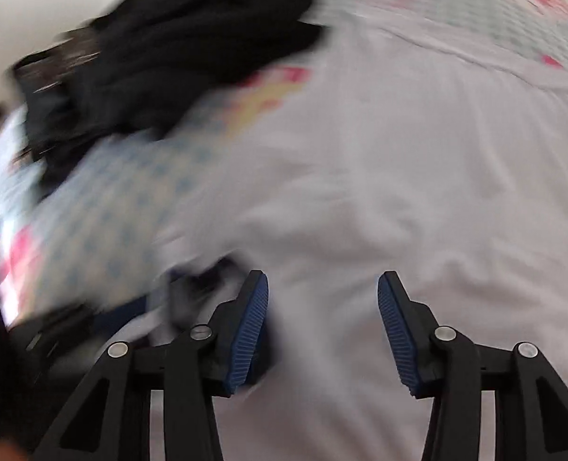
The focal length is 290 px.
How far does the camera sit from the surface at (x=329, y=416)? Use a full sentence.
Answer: The depth of the surface at (x=329, y=416) is 11.3 cm.
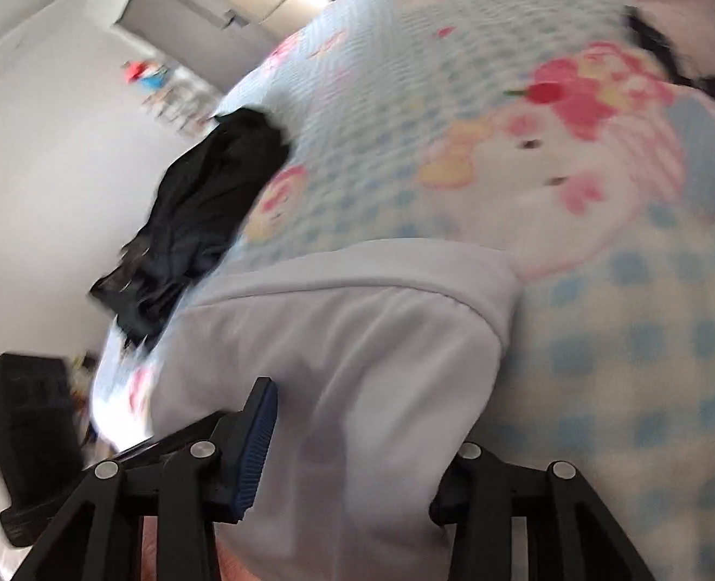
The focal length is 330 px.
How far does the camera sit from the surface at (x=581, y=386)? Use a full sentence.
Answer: The depth of the surface at (x=581, y=386) is 9.6 cm.
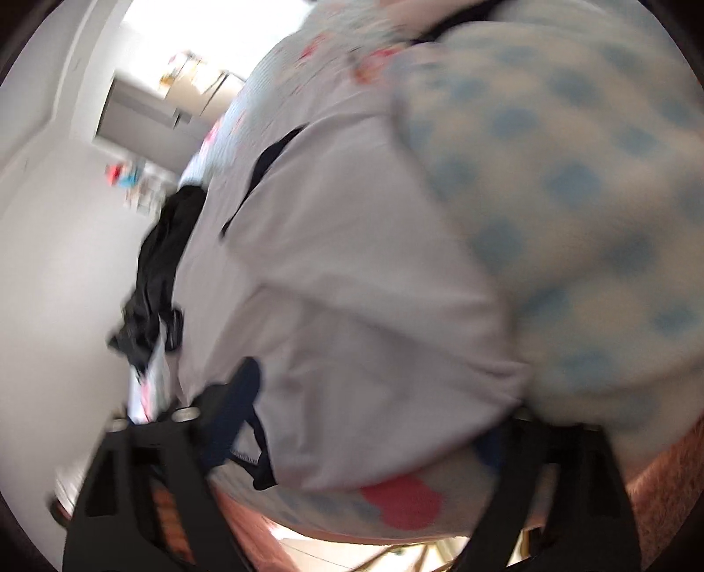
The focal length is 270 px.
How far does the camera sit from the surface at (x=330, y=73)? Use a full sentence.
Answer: The depth of the surface at (x=330, y=73) is 27.6 cm.
